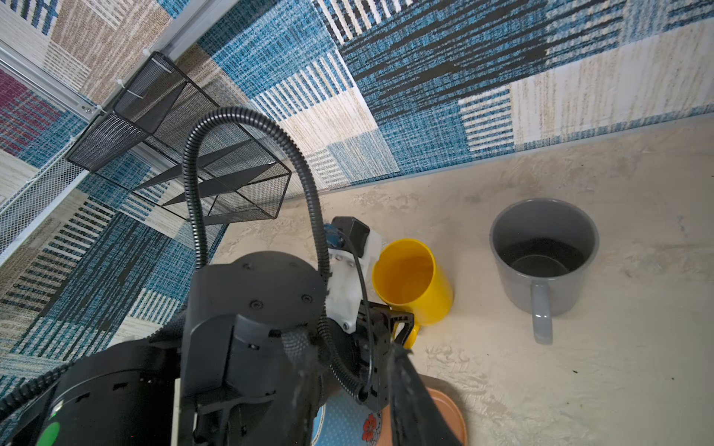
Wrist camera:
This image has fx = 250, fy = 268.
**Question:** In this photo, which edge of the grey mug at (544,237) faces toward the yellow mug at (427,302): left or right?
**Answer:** Left.

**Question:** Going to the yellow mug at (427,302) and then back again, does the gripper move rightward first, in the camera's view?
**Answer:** Yes.

